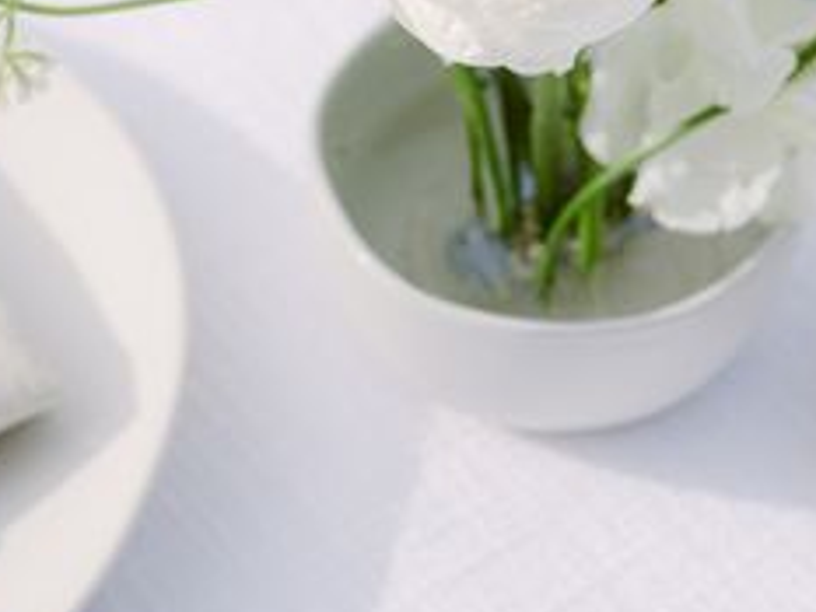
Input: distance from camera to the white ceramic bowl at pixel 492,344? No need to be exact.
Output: 106 centimeters.
